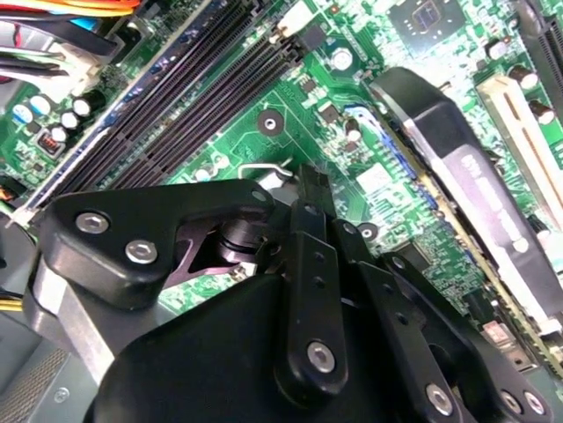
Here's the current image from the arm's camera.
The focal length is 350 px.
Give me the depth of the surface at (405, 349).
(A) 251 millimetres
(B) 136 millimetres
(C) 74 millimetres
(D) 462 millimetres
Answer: C
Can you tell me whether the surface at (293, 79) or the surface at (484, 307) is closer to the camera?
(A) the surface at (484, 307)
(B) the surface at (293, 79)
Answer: B
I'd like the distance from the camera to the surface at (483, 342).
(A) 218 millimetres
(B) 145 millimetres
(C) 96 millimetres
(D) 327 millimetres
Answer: C
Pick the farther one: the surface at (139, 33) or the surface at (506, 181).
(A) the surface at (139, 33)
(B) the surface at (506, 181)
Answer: B
